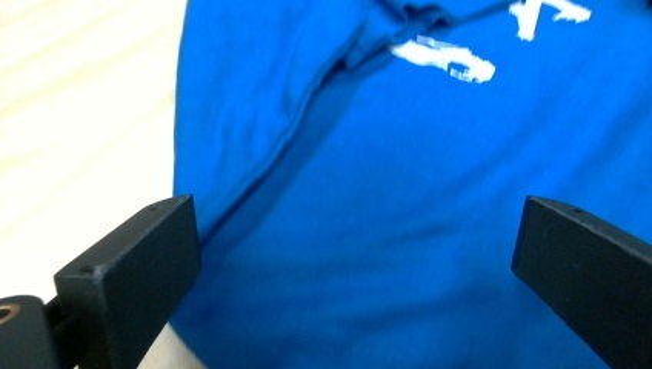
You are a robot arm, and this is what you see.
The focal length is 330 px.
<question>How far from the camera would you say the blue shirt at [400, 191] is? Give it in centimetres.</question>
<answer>Depth: 10.6 cm.</answer>
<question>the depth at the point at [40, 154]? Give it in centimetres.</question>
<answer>It's about 12.4 cm away.</answer>
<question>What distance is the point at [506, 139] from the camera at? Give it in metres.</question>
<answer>Somewhere near 0.128 m.</answer>
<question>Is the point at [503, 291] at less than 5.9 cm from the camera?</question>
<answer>no</answer>
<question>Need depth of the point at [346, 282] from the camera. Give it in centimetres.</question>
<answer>The depth is 8.9 cm.</answer>
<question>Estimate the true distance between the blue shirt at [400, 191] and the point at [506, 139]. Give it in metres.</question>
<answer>Close to 0.055 m.</answer>
